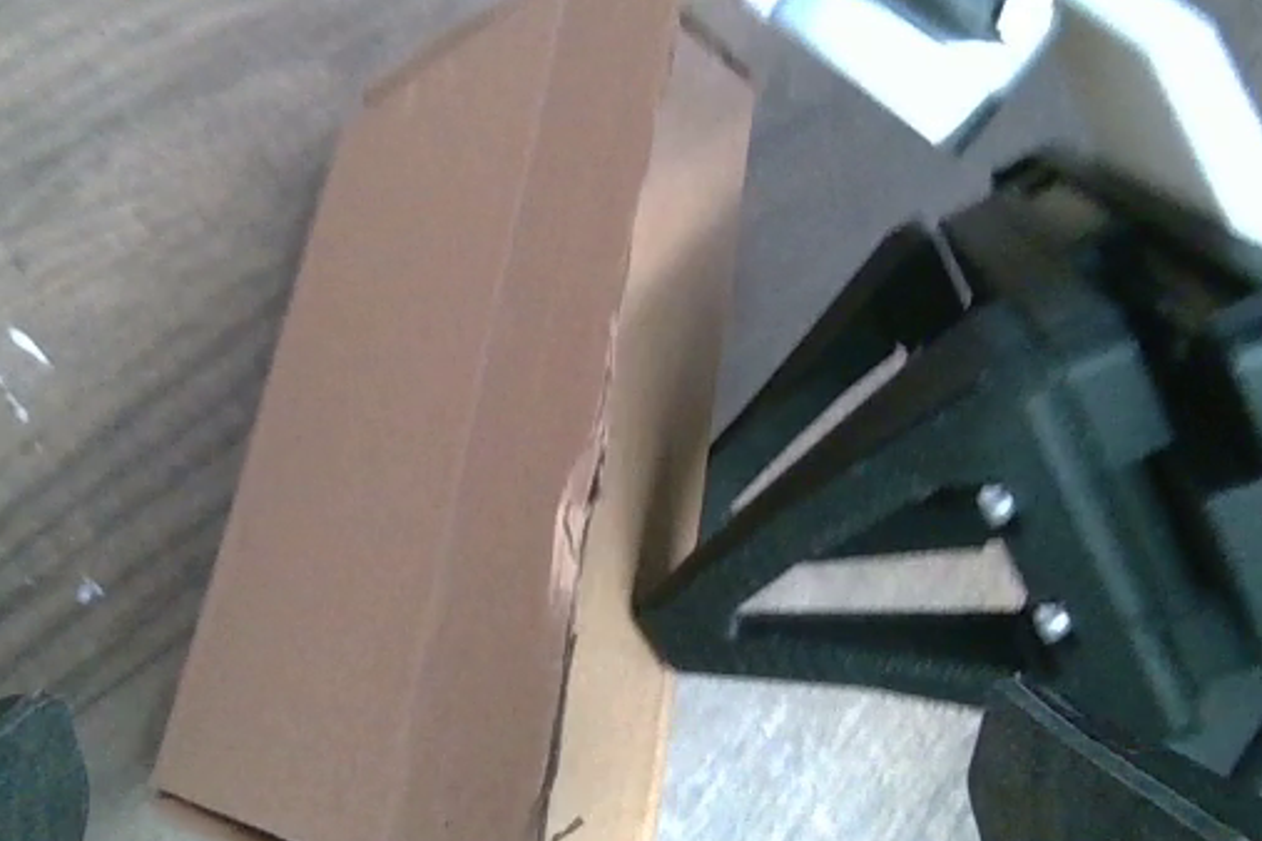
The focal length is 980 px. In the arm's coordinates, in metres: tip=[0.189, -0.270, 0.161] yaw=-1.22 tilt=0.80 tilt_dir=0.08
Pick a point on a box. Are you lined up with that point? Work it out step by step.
Box: pixel (416, 732)
Going straight down, the gripper lands at: (467, 745)
Offset right in the image: about -0.003 m
Offset up in the image: about 0.002 m
Image right, in the arm's axes = (cos(yaw), sin(yaw)) = (cos(-1.22), sin(-1.22)) = (0.344, -0.939)
Image up, in the arm's axes = (-sin(yaw), cos(yaw)) = (0.939, 0.344)
Move = offset right * image right + offset up * image up = -0.003 * (0.344, -0.939) + 0.002 * (0.939, 0.344) = (0.001, 0.004) m
New position = tip + move = (0.189, -0.270) + (0.001, 0.004) = (0.190, -0.266) m
Length of the move = sqrt(0.001^2 + 0.004^2) = 0.004 m
Lined up (within 0.02 m)? 0.004 < 0.02, so yes
